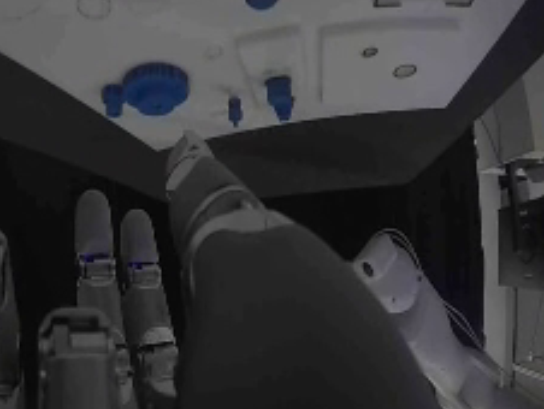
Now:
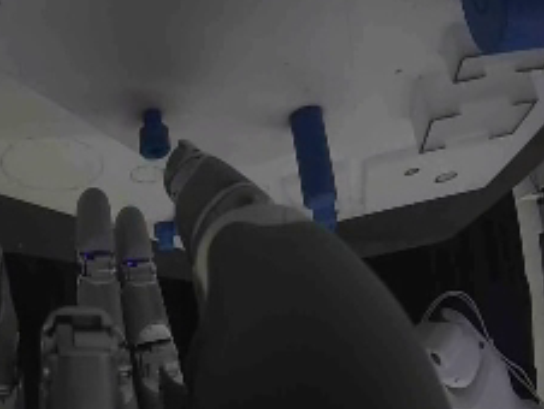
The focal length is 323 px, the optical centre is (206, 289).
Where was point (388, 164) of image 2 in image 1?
[345, 37]
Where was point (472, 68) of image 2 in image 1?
out of view
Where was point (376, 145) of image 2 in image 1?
[332, 7]
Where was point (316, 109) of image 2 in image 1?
out of view
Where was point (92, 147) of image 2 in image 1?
out of view
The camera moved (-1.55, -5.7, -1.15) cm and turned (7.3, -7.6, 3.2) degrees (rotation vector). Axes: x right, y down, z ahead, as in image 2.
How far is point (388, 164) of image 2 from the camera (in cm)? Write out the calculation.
Match in image 1: (345, 37)
Lens distortion: too large to triangulate
Depth by eye: about 21.7 cm
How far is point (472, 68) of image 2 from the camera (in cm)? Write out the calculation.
Match in image 1: out of view, so can't triangulate
Depth by eye: about 10.4 cm
